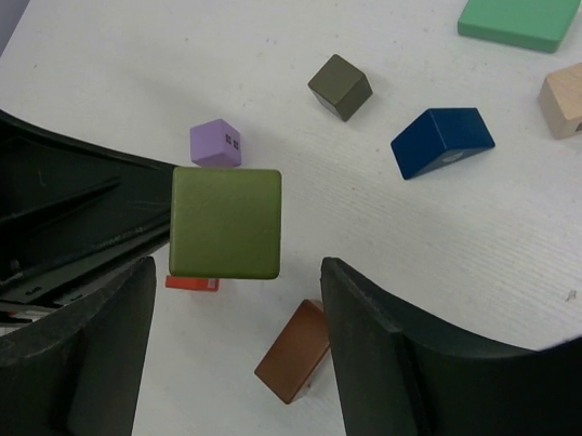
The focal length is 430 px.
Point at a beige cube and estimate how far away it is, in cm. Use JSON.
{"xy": [566, 100], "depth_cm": 22.4}
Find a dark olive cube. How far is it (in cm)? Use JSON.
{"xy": [340, 87], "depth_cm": 28.8}
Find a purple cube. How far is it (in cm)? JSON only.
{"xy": [216, 142], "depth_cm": 32.4}
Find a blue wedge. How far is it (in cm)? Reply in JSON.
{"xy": [441, 142], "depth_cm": 25.0}
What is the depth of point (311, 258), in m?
0.301
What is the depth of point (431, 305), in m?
0.259
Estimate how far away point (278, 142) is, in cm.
33.4
